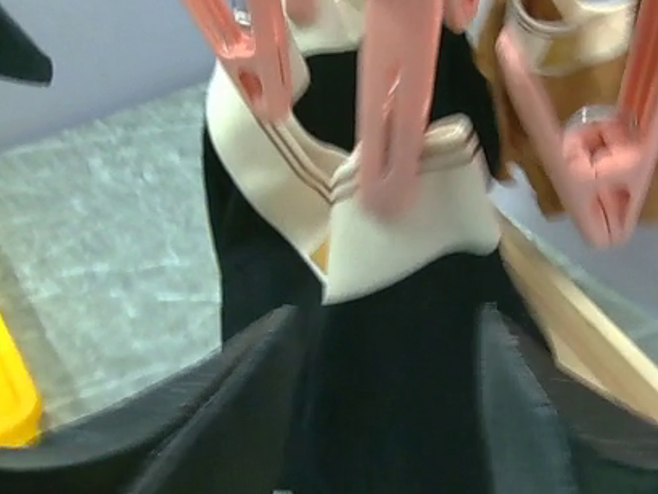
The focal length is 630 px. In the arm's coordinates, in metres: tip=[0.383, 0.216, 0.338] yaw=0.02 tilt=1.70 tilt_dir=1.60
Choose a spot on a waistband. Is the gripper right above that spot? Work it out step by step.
Waistband: pixel (412, 230)
Where the gripper would land: below the picture
Offset right in the picture ≈ 0.006 m
Offset up in the picture ≈ 0.036 m
Picture right, in the arm's axes = (cos(yaw), sin(yaw)) = (cos(0.02), sin(0.02)) = (1.000, 0.020)
Picture up, in the arm's axes = (-sin(yaw), cos(yaw)) = (-0.020, 1.000)
Move = offset right × picture right + offset up × picture up = 0.006 × (1.000, 0.020) + 0.036 × (-0.020, 1.000) = (0.005, 0.036) m
Goal = tip + move = (0.383, 0.216) + (0.005, 0.036) = (0.388, 0.252) m
Distance to move = √(0.005² + 0.036²) = 0.036 m
Lined up (within 0.02 m)? 0.036 ≥ 0.02, so no
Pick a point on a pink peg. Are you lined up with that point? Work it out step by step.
Pink peg: pixel (398, 81)
Where the gripper would land: below the picture
Offset right in the picture ≈ 0.000 m
Offset up in the picture ≈ 0.036 m
Picture right, in the arm's axes = (cos(yaw), sin(yaw)) = (cos(0.02), sin(0.02)) = (1.000, 0.020)
Picture up, in the arm's axes = (-sin(yaw), cos(yaw)) = (-0.020, 1.000)
Move = offset right × picture right + offset up × picture up = 0.000 × (1.000, 0.020) + 0.036 × (-0.020, 1.000) = (-0.001, 0.036) m
Goal = tip + move = (0.383, 0.216) + (-0.001, 0.036) = (0.382, 0.252) m
Distance to move = √((-0.001)² + 0.036²) = 0.036 m
Lined up (within 0.02 m)? 0.036 ≥ 0.02, so no
